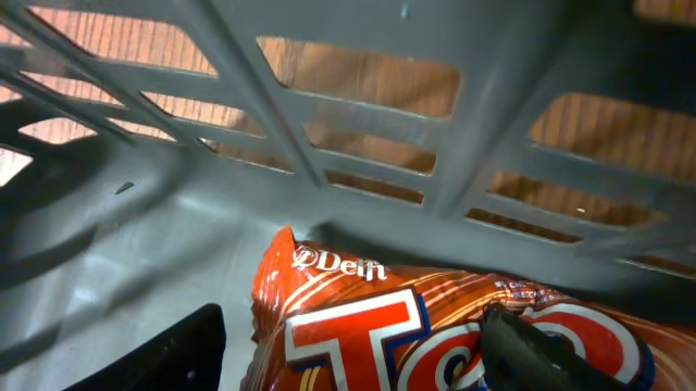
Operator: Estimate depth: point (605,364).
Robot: 0.095 metres
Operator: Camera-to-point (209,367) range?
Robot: 0.087 metres
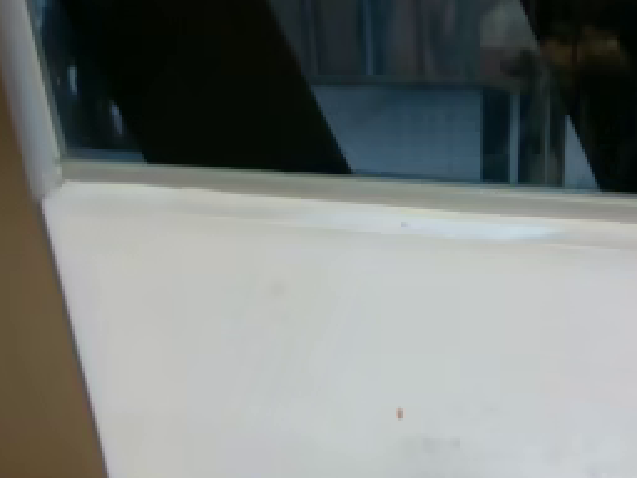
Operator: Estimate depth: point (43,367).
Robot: 0.810 metres
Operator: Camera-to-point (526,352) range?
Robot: 0.662 metres
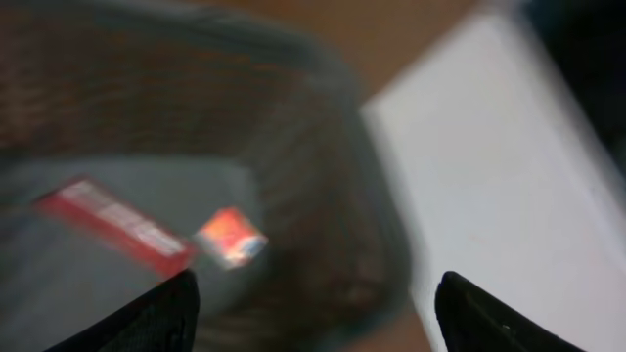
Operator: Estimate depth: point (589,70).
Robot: 0.467 metres
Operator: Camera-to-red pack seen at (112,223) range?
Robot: 0.389 metres
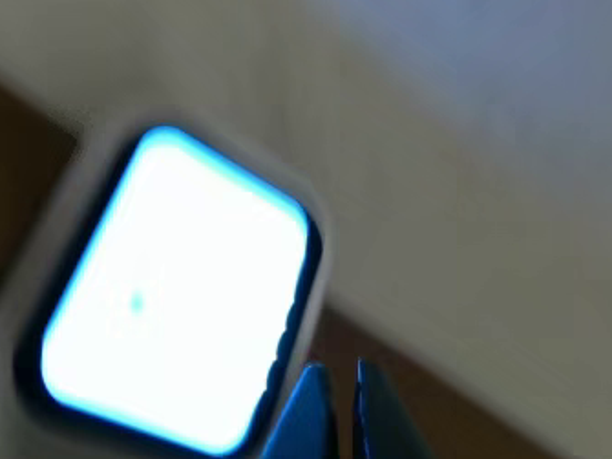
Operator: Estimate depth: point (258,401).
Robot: 0.174 metres
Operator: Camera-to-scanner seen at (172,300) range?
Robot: 0.164 metres
